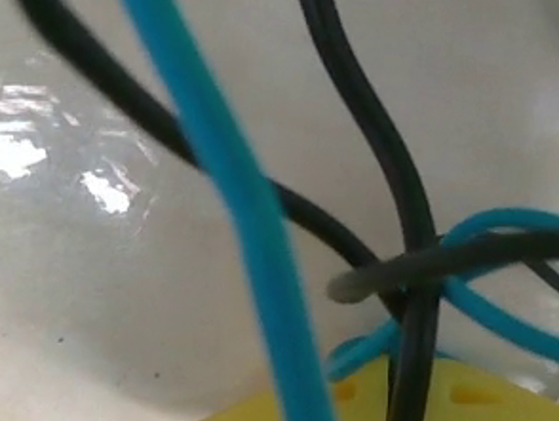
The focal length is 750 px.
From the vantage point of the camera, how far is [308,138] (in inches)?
3.28

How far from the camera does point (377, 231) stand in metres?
0.087

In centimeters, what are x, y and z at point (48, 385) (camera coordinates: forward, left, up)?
(10.0, 2.8, -2.1)

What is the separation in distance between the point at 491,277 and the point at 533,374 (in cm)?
1.5

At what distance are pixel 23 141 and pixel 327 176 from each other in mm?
33

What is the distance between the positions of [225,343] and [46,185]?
0.092 feet

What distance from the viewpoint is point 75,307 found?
3.74 inches

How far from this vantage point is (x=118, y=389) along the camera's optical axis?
0.100 metres

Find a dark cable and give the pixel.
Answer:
[407, 374]

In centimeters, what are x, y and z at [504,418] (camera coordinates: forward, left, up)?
(7.4, -2.2, -2.1)

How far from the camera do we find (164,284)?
9.3 centimetres

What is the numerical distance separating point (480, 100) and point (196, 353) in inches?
1.82

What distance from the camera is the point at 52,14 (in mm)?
78

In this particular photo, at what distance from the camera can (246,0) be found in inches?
3.05

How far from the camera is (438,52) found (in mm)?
78
